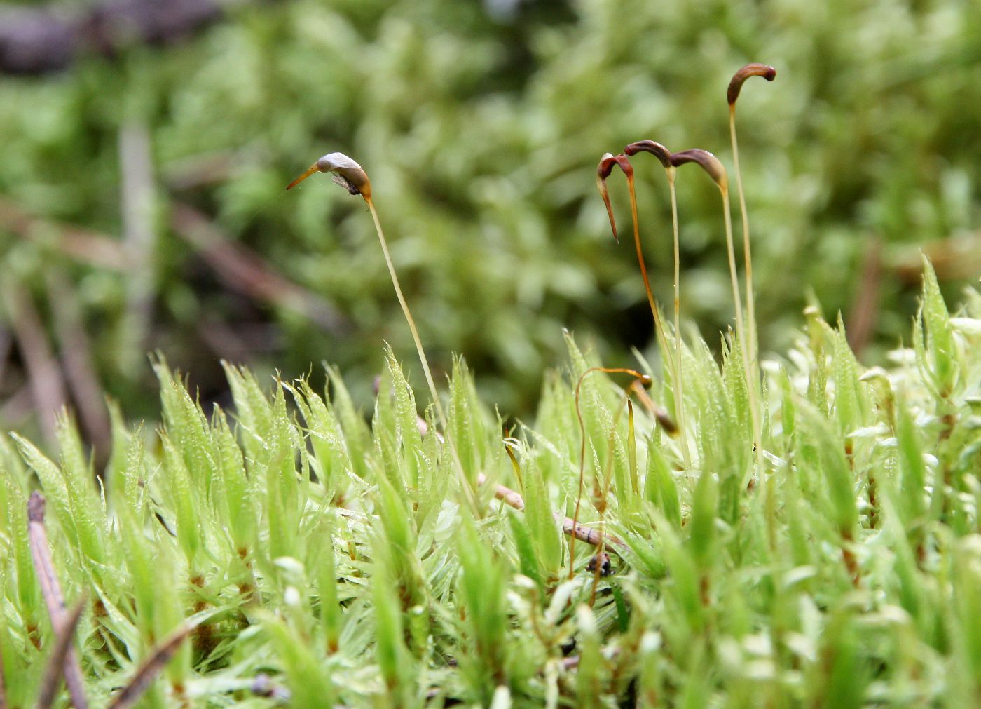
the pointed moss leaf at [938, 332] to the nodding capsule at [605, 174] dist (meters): 0.026
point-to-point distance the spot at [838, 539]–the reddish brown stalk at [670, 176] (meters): 0.026
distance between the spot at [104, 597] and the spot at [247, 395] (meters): 0.019
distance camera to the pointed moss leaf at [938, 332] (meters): 0.082
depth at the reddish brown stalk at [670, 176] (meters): 0.079
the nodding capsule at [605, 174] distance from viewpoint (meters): 0.079
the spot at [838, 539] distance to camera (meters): 0.072
